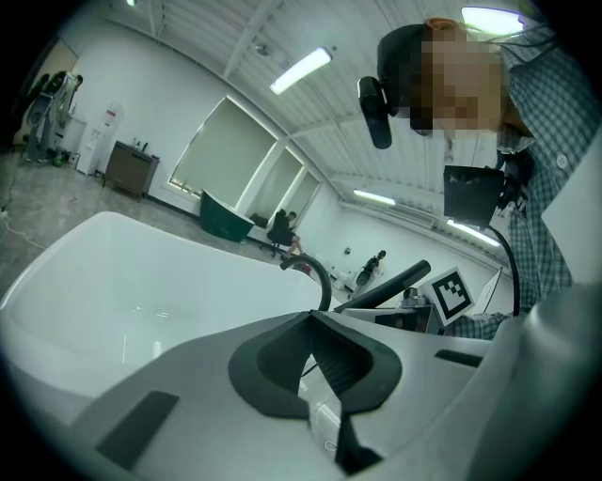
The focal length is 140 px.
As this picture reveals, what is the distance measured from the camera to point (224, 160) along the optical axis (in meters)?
2.650

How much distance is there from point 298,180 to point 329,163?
1.012 m

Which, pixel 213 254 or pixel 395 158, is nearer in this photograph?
pixel 213 254

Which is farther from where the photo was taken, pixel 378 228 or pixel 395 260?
pixel 378 228

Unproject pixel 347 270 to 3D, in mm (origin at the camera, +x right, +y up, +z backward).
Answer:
(1359, -995, -4415)

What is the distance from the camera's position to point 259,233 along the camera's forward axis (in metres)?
3.736

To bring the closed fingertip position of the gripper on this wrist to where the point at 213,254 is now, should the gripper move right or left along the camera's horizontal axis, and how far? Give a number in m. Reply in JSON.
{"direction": "left", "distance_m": 0.562}

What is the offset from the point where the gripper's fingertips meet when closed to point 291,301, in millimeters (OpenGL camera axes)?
(-145, -542, -1183)

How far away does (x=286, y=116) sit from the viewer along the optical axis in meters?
2.557

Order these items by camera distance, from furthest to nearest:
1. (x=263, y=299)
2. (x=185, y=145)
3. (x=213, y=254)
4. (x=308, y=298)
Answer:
(x=185, y=145) > (x=308, y=298) > (x=263, y=299) > (x=213, y=254)

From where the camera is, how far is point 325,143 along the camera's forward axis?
9.522 feet

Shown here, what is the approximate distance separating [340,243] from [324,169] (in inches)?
97.65

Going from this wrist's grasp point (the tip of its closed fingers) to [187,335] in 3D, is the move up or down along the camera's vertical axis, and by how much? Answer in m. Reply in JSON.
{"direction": "down", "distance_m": 0.510}

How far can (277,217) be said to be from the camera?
3.533 m

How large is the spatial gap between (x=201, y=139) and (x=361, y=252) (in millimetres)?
5114

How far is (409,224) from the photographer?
130.57 inches

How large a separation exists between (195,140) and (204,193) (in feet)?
4.270

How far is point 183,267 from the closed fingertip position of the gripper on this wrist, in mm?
882

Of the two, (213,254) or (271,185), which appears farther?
(271,185)

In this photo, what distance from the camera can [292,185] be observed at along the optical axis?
151.51 inches

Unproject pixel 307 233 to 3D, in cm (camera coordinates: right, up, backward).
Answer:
(5.7, 19.6, -465.9)

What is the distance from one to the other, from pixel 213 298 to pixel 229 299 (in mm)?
114

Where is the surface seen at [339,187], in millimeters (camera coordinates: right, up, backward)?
(1122, 1738, -4500)

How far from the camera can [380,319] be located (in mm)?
184

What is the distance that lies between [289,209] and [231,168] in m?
1.889

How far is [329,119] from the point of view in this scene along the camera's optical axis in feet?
7.119

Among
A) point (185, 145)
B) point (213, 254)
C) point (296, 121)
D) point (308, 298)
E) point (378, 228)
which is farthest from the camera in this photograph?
point (378, 228)
